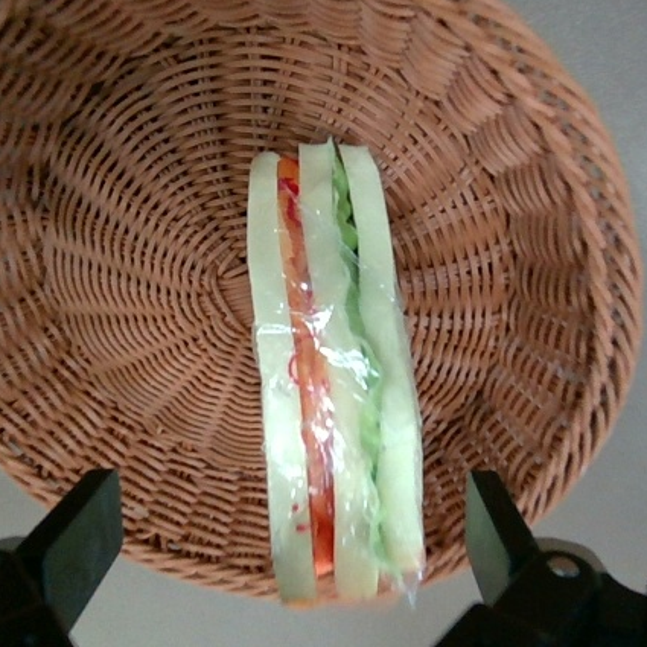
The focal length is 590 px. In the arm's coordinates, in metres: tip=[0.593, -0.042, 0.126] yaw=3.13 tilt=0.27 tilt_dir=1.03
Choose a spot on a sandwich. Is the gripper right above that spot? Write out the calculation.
Sandwich: at (331, 390)
Where the gripper would land: (310, 437)
Offset right in the image ≈ 0.005 m
Offset up in the image ≈ 0.012 m
Image right, in the arm's axes = (cos(yaw), sin(yaw)) = (cos(3.13), sin(3.13)) = (-1.000, 0.012)
Image up, in the arm's axes = (-sin(yaw), cos(yaw)) = (-0.012, -1.000)
Move = offset right × image right + offset up × image up = 0.005 × (-1.000, 0.012) + 0.012 × (-0.012, -1.000) = (-0.005, -0.012) m
Target = tip + move = (0.593, -0.042) + (-0.005, -0.012) = (0.588, -0.054) m
Distance to move = √((-0.005)² + (-0.012)²) = 0.013 m
Lined up (within 0.02 m)? 0.013 < 0.02, so yes
